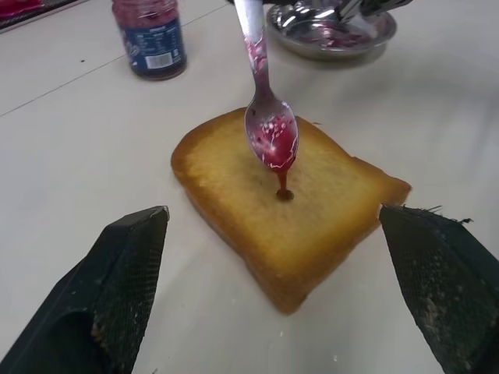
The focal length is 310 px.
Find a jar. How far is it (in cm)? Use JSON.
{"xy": [148, 22], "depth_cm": 26.2}
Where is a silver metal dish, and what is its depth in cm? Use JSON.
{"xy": [307, 27], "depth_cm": 36.3}
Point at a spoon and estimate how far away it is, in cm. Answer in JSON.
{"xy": [270, 126], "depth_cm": 15.9}
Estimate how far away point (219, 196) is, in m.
0.187
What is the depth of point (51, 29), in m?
0.382
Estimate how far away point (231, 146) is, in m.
0.218
